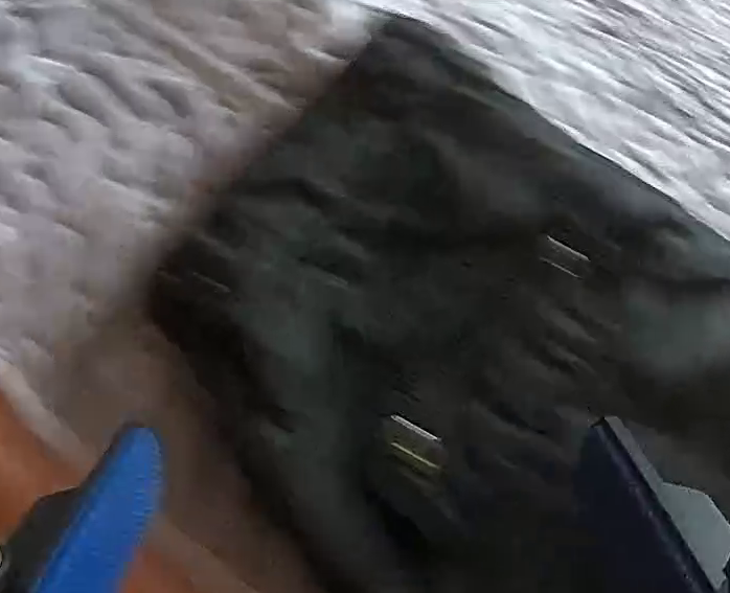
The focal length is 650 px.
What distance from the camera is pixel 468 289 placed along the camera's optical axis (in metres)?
0.20

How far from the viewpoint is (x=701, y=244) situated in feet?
0.75

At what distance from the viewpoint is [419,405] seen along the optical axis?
18.3cm

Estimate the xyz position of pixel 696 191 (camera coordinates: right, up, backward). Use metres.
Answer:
(0.183, 0.055, -0.317)

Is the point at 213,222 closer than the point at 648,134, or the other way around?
the point at 213,222

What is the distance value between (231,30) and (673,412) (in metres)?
0.24

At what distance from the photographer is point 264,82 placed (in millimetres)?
259

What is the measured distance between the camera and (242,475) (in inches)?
7.52

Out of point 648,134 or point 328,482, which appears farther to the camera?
point 648,134

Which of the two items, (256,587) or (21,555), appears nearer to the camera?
(21,555)

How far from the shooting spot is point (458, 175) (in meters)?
0.21

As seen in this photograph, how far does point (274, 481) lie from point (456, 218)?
0.332 feet

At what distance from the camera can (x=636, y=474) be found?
9.4 centimetres

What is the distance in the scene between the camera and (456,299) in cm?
19.7

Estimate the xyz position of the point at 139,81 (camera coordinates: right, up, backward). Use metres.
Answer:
(-0.094, 0.088, -0.243)

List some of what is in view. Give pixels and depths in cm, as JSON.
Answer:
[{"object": "grey quilted mattress", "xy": [78, 44], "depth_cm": 24.0}, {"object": "black pants", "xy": [476, 295], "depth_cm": 19.9}]

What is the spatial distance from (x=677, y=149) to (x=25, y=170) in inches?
12.93

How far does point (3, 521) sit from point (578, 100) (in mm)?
318
